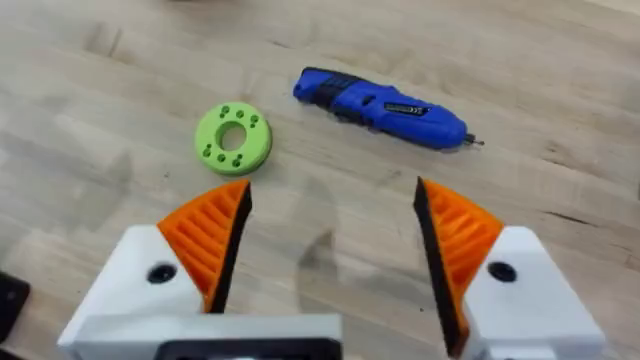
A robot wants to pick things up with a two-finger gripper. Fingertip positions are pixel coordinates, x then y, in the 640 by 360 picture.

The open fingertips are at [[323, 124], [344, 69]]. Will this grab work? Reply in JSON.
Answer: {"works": false, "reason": "off_balance"}

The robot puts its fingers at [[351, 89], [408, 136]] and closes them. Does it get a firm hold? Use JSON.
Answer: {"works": false, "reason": "too_narrow"}

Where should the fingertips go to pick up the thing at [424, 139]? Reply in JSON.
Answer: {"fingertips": [[379, 77], [380, 148]]}

